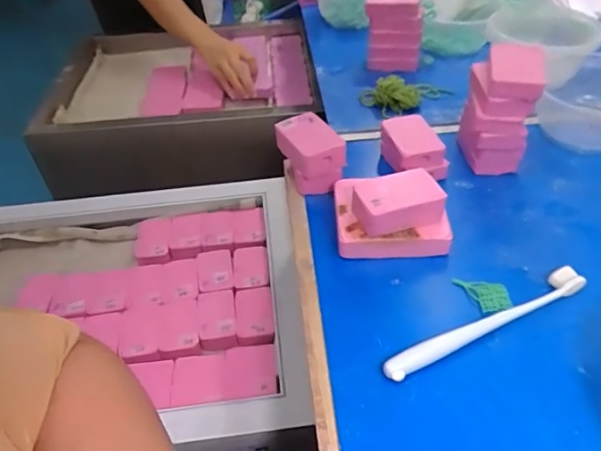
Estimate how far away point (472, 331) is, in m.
0.370
